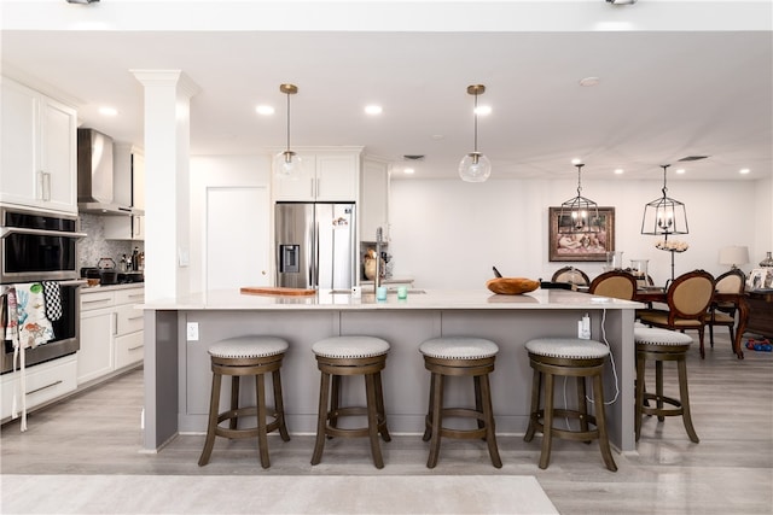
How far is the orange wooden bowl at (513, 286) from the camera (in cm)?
303.1
